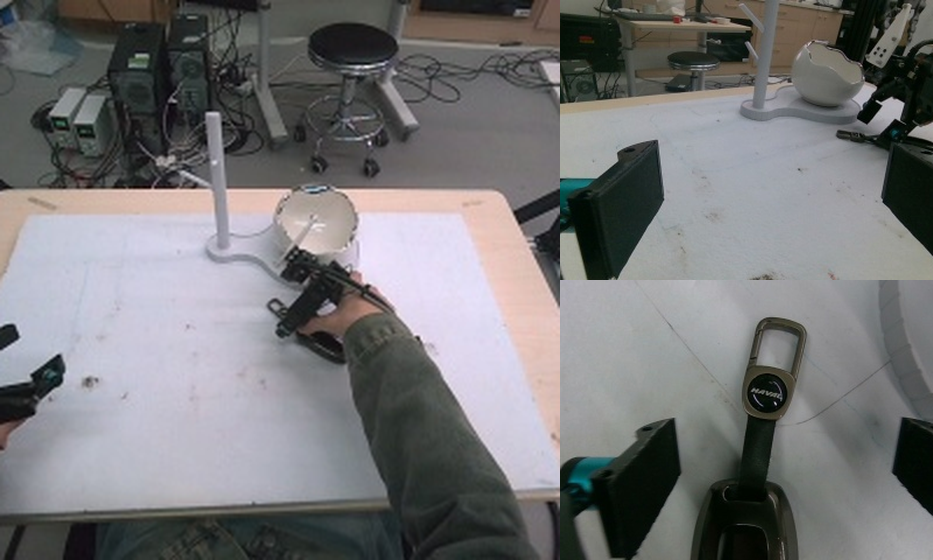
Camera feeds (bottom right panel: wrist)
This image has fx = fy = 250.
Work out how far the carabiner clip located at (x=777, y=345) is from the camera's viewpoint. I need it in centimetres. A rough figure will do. about 11 cm
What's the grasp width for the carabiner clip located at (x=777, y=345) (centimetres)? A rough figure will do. about 2 cm
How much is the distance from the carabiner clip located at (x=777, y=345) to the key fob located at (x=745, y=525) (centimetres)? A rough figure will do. about 7 cm
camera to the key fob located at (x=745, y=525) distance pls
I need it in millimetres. about 92 mm
